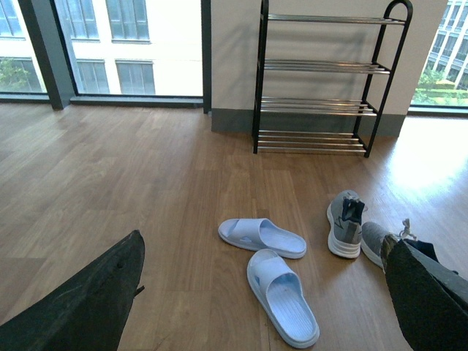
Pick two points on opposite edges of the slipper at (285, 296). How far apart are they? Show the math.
Actual span ~ 9.5 cm
Edges: (265, 310), (301, 287)
Span in the image = sqrt((301 - 265)**2 + (310 - 287)**2) = 43 px
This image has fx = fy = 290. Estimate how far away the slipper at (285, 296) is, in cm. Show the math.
Distance = focal length * actual span / span in the image = 290 * 9.5 / 43 = 64.1 cm
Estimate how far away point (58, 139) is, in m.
1.347
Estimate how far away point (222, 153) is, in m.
1.236
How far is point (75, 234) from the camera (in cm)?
81.1
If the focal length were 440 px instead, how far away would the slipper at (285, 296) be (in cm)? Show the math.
Distance = focal length * actual span / span in the image = 440 * 9.5 / 43 = 97.2 cm
